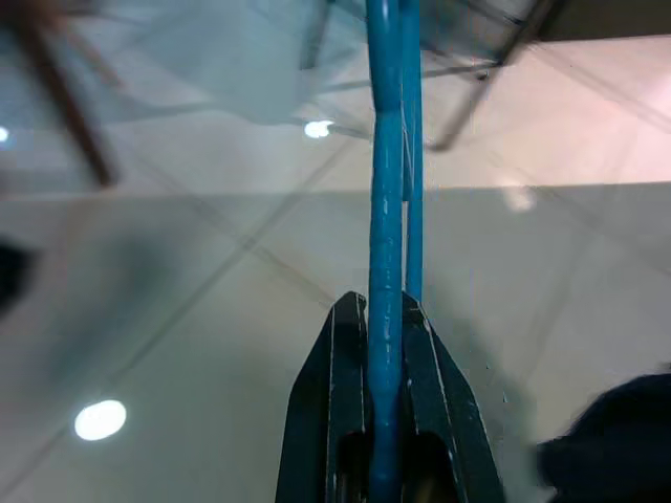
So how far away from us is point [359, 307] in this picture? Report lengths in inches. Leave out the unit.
3.5
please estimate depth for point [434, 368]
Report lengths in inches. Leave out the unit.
2.9
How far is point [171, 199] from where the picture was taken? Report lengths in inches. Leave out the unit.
33.7
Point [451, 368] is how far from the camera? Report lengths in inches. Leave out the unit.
2.9
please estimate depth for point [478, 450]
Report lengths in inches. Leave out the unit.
2.5
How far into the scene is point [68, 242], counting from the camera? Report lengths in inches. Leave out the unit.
32.2
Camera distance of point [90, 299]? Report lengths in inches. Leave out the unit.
31.5
